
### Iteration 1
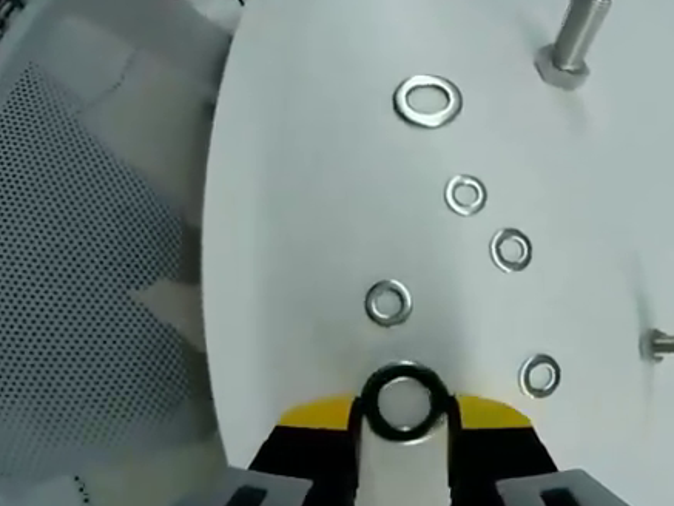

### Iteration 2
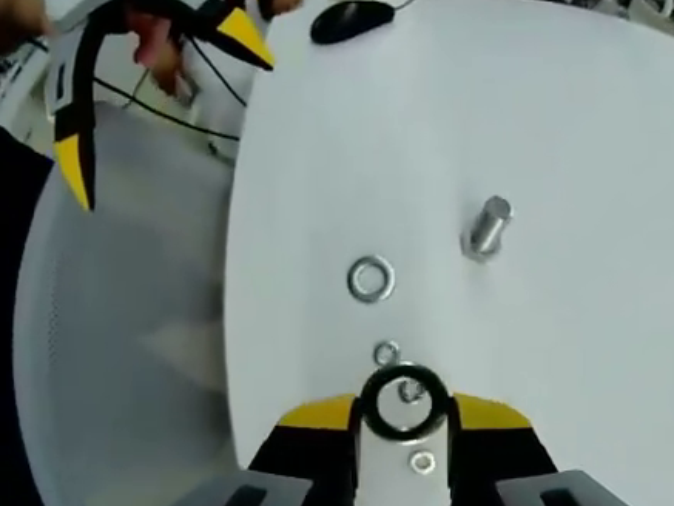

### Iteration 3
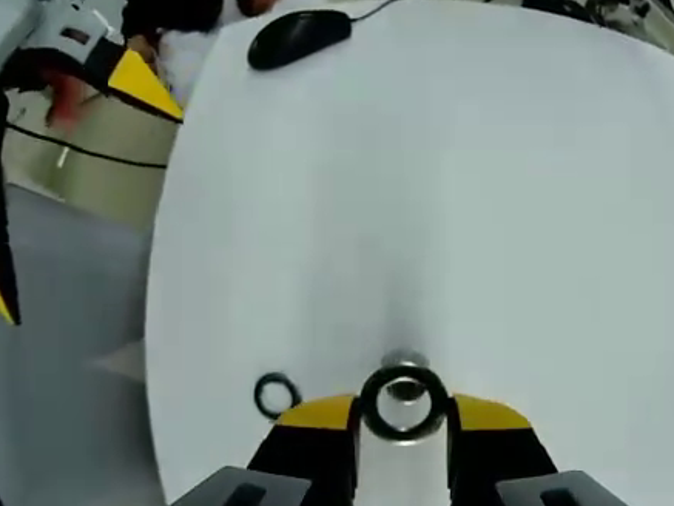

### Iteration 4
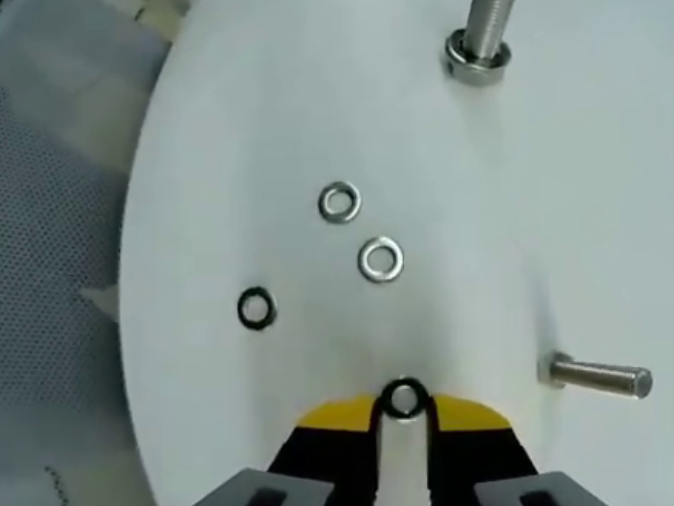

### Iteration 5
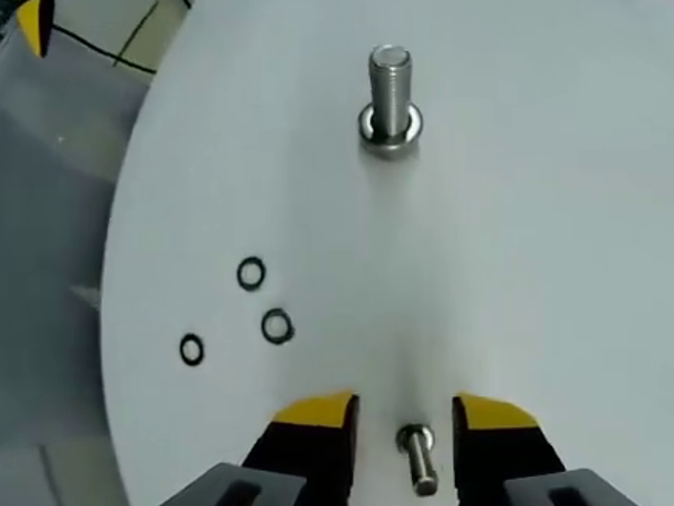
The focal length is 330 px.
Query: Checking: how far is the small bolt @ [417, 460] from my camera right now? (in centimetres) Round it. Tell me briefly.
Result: Roughly 11 cm.
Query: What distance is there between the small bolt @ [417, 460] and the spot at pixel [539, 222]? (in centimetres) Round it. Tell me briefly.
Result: roughly 14 cm
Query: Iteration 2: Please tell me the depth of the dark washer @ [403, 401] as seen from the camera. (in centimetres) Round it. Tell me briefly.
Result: About 21 cm.
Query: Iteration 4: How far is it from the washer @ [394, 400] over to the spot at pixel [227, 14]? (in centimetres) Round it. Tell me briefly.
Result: approx 29 cm
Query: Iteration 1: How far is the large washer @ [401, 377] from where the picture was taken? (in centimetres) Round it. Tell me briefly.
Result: Roughly 12 cm.
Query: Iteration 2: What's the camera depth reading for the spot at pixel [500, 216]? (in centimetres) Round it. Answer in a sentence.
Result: It's about 17 cm away.
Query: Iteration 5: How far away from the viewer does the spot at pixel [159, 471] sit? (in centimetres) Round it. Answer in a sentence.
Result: The spot at pixel [159, 471] sits about 16 cm away.
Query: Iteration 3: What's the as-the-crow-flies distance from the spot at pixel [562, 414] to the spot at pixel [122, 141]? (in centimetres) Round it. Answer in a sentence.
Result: It's about 167 cm.
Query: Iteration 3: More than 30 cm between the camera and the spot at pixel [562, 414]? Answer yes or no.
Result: no
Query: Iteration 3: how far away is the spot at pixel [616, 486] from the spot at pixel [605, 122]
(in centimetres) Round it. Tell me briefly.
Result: 33 cm or so.
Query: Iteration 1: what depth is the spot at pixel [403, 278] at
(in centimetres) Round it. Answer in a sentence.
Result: The depth is 13 cm.
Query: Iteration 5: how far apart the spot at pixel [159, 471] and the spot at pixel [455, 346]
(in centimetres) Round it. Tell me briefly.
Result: About 21 cm apart.
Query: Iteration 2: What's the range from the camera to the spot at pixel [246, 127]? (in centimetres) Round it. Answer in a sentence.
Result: That's 32 cm.
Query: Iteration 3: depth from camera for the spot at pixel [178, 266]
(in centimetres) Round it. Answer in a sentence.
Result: The camera is 25 cm from the spot at pixel [178, 266].
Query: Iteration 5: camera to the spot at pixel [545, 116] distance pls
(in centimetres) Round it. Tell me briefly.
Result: Around 17 cm.
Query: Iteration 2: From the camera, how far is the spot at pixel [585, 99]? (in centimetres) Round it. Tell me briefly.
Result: 25 cm, roughly.
